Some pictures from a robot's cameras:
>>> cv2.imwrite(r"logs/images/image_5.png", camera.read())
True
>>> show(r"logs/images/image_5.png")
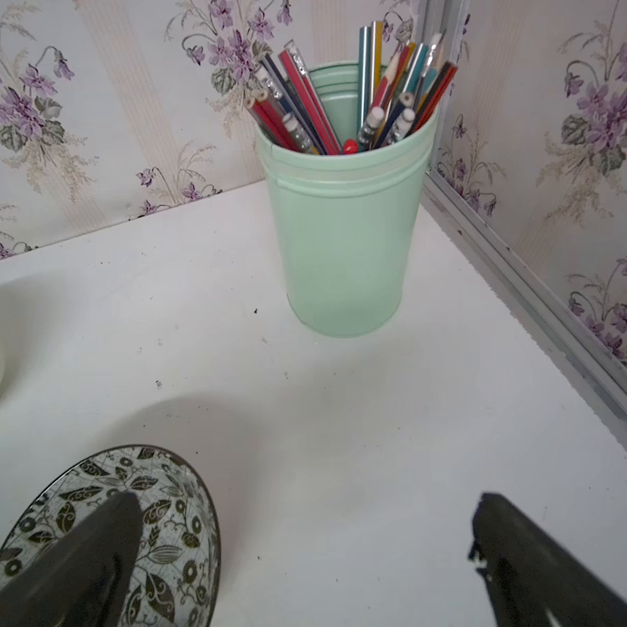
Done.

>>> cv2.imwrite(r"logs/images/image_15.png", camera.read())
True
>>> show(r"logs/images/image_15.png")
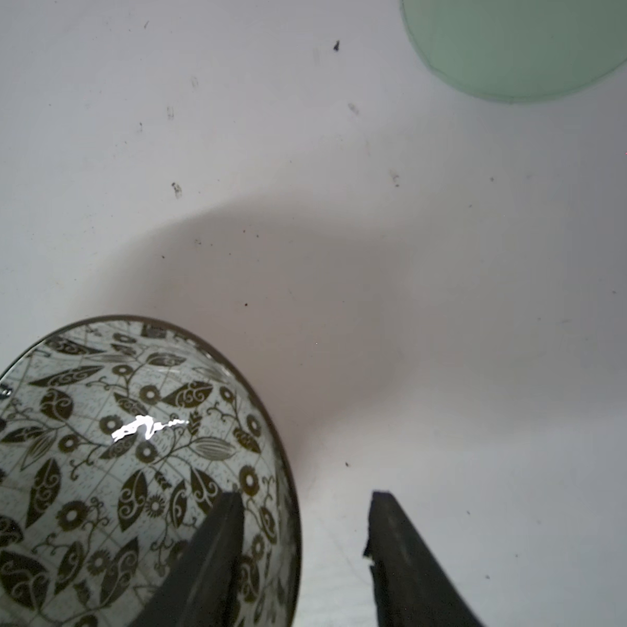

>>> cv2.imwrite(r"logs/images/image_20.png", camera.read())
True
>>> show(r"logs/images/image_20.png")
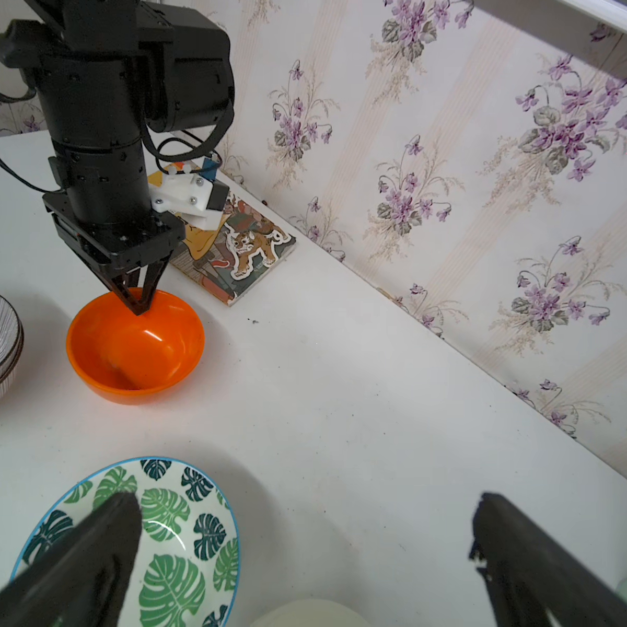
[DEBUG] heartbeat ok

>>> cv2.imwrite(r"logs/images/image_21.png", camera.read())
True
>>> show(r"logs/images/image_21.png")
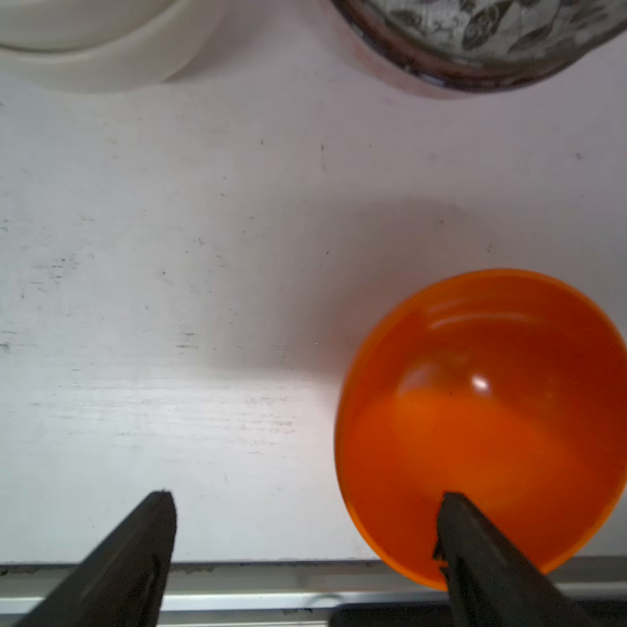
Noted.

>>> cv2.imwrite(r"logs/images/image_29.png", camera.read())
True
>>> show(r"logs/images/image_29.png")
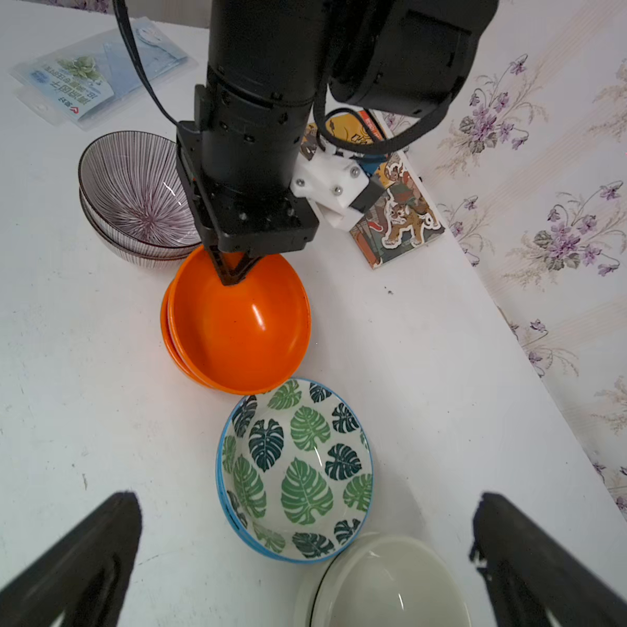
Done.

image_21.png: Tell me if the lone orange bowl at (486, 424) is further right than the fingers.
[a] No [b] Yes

b

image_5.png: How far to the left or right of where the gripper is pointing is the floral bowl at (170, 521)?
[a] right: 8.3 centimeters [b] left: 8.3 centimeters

b

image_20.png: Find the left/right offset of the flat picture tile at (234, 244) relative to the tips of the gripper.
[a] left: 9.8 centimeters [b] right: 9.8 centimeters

a

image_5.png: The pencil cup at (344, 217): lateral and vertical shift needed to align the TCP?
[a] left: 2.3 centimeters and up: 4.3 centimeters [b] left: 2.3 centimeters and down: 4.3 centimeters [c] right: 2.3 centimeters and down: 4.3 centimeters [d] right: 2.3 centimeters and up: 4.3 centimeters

d

